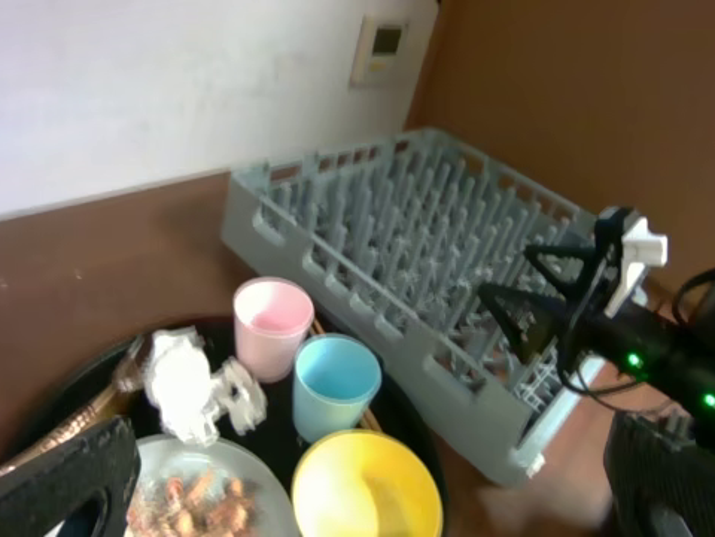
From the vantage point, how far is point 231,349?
53.2 cm

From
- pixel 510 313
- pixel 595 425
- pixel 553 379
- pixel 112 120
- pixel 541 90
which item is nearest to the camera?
pixel 510 313

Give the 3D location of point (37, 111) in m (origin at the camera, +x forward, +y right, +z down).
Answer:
(0.585, -0.379, -0.187)

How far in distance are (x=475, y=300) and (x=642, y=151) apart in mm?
469

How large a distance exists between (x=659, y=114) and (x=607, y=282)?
0.608m

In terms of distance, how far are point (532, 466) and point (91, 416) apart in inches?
16.20

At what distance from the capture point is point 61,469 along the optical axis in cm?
7.5

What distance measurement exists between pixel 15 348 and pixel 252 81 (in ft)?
1.695

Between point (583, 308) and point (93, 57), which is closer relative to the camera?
point (583, 308)

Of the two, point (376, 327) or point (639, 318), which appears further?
point (376, 327)

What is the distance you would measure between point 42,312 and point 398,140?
624 mm

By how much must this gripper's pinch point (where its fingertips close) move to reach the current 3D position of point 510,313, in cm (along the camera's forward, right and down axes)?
(34.1, 13.7, 0.7)

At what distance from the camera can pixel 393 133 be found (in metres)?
1.173

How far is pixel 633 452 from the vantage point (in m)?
0.084

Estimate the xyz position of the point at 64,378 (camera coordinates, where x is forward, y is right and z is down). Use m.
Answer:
(0.469, -0.279, 0.104)

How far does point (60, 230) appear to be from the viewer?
62.6 centimetres

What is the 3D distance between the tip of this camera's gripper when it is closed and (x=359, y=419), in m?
0.394

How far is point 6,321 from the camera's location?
50.3 cm

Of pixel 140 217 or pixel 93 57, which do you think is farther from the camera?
pixel 140 217

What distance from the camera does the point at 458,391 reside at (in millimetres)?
478

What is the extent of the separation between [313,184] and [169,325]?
311mm

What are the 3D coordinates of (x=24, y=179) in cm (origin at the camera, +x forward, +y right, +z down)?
(61.9, -41.7, -11.1)

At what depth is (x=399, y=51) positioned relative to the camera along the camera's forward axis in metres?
1.022

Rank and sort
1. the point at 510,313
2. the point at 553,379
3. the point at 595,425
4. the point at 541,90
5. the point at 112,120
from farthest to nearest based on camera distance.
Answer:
the point at 541,90, the point at 112,120, the point at 595,425, the point at 553,379, the point at 510,313

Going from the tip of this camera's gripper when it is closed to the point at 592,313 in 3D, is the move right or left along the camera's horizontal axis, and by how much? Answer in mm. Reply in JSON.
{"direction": "right", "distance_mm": 192}

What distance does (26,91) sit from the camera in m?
0.565

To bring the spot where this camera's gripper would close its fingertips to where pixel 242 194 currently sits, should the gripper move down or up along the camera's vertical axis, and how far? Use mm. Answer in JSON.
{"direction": "up", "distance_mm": 130}
